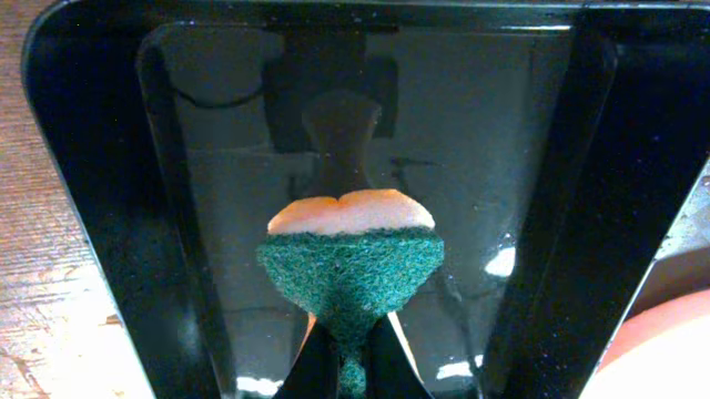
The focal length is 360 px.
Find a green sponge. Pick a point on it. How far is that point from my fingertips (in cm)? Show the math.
Where the fingertips would meet: pixel (353, 327), depth ≈ 9.5 cm
Green sponge: pixel (351, 276), depth ≈ 8.0 cm
Forward = object depth − fingertip depth = 8.0 − 9.5 = -1.5 cm
Right of the fingertips ≈ 0.0 cm
Down from the fingertips ≈ -1.7 cm
Distance = √(forward² + right² + down²) = √((-1.5)² + 0.0² + (-1.7)²) = 2.3 cm
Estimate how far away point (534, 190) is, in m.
0.16
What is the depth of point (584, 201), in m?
0.16
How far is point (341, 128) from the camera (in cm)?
14.2
